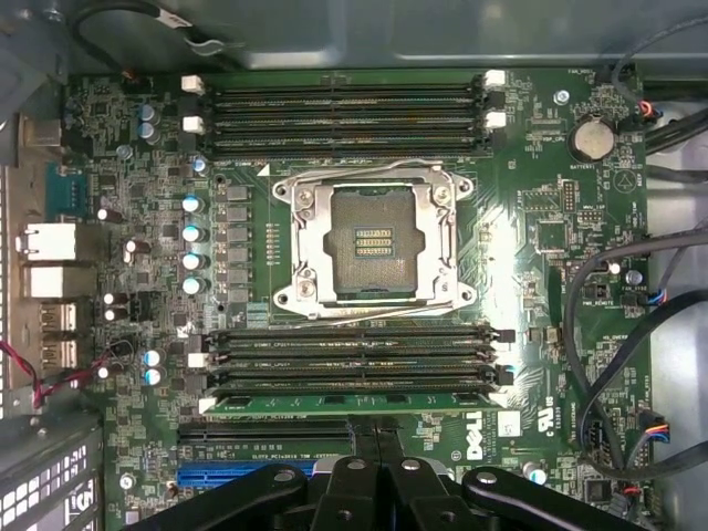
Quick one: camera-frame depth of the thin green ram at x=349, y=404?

20.5 cm

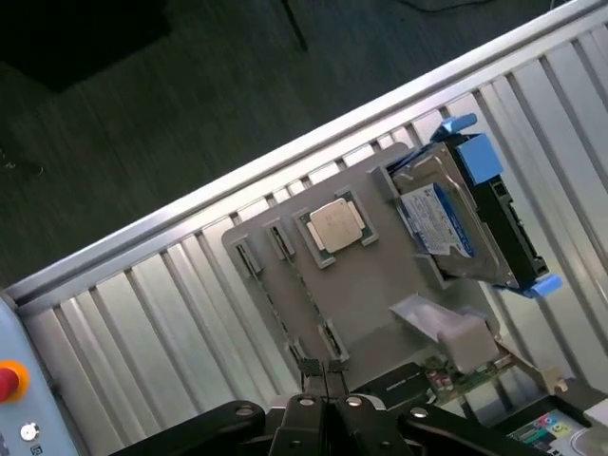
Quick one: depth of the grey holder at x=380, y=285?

36.9 cm

